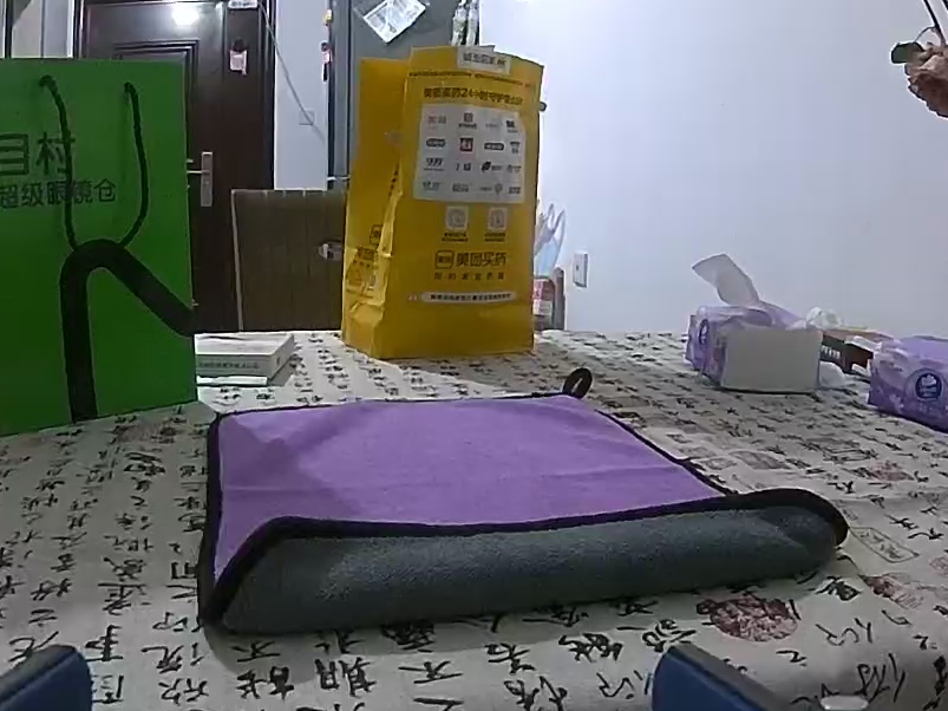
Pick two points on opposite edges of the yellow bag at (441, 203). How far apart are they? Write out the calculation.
Physical span ≈ 19.2 cm
Edges: (348, 200), (534, 206)
Span in the image = √((534 − 348)² + (206 − 200)²) = 186 px
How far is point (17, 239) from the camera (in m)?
0.572
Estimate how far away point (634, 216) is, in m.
1.931
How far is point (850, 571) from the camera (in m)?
0.372
